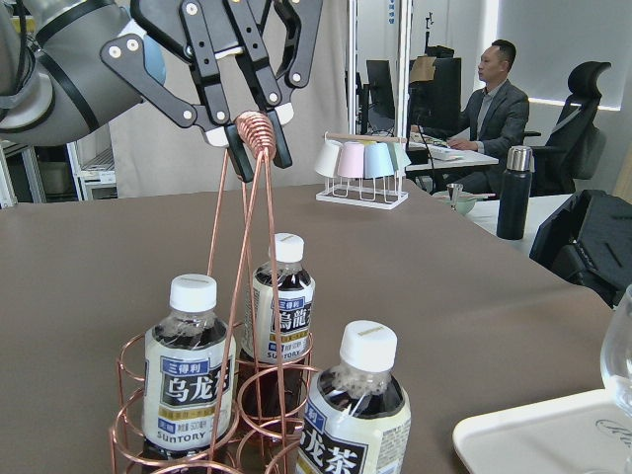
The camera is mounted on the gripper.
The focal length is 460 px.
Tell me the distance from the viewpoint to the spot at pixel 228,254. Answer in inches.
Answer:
37.0 inches
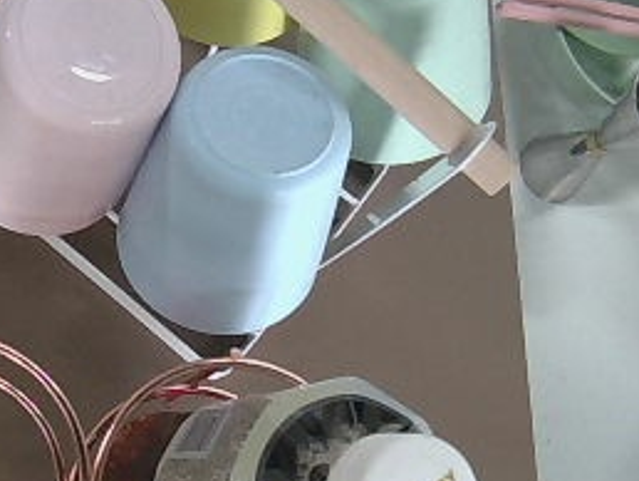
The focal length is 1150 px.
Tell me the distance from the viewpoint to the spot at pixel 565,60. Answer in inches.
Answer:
26.7 inches
